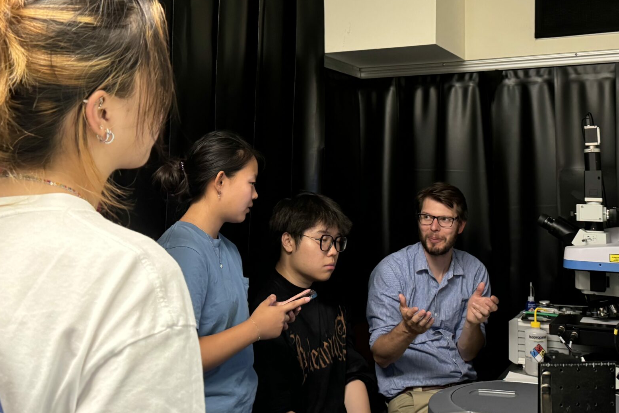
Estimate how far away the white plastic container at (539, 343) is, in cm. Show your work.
Endpoints: (536, 321), (532, 376)
Actual size ≈ 19.7 cm
Apparent size = √((536 - 532)² + (376 - 321)²) = 55 px
Focal length ≈ 670 px
Depth = focal length × actual size / apparent size = 670 × 19.7 / 55 = 240.0 cm
